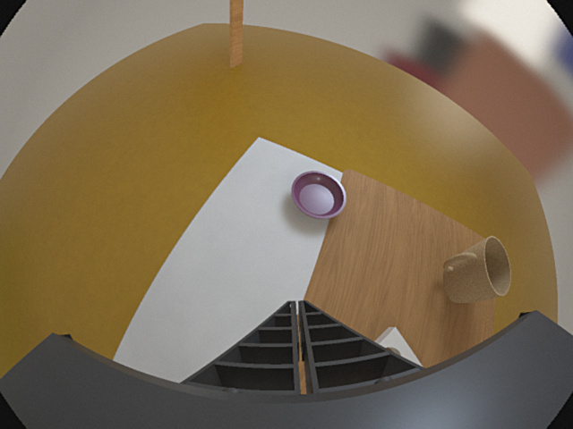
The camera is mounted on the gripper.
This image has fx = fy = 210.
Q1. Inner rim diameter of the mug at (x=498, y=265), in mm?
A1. 93 millimetres

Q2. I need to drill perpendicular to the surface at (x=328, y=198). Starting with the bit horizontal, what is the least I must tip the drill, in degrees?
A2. 89 deg

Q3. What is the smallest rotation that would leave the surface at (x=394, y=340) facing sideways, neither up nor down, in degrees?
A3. 90 deg

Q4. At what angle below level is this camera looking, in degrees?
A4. 62 deg

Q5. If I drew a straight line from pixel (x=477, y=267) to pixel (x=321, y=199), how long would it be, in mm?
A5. 267 millimetres

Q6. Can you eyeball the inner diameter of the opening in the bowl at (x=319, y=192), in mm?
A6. 76 millimetres

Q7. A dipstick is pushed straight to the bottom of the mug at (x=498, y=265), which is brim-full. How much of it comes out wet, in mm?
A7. 95 millimetres

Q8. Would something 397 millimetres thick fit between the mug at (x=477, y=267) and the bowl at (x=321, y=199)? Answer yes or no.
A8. No

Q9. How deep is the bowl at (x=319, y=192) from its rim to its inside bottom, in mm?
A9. 16 millimetres

